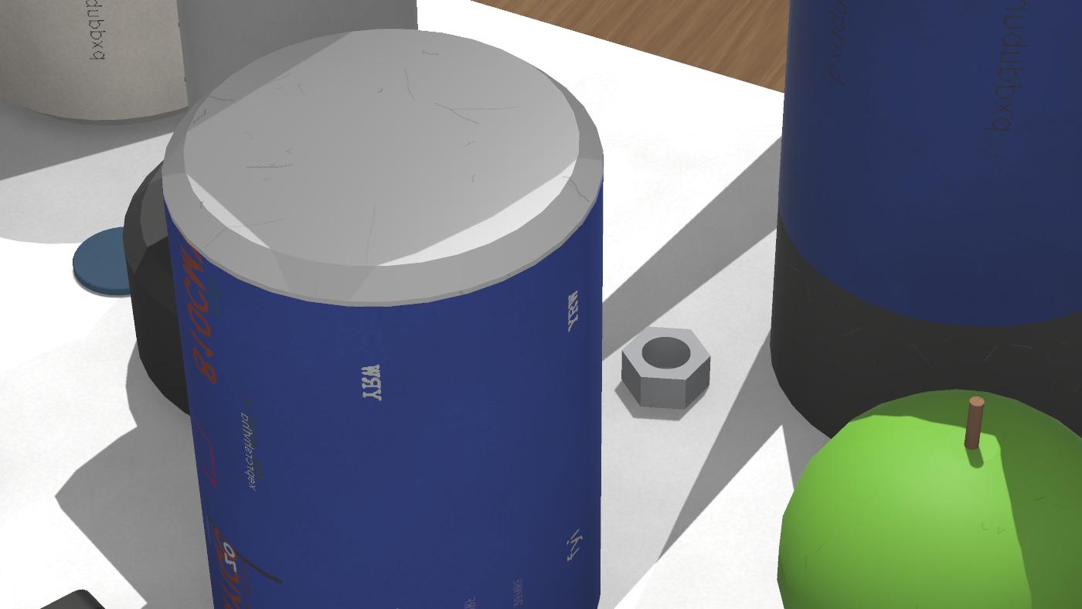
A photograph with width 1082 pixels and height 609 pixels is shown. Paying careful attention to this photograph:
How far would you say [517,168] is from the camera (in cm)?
45.0

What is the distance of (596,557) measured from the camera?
1.665 feet

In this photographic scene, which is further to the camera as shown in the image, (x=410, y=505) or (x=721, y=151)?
(x=721, y=151)

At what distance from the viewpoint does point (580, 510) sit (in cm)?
48.8

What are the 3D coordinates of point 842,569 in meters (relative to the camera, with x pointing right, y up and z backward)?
(0.052, -0.045, -0.470)

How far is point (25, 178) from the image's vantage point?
0.630 meters

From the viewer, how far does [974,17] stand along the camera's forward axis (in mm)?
481

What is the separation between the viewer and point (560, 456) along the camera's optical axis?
1.548ft

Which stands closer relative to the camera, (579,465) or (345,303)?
(345,303)

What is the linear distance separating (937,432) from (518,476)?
0.074 meters

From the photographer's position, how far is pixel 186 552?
537 mm

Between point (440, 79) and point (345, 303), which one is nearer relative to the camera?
point (345, 303)

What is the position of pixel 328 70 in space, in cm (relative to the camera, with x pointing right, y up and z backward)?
(-3.7, 4.0, -47.2)

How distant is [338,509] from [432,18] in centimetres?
24.2

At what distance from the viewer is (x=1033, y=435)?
47.7 centimetres

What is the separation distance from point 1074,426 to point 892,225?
0.218 ft
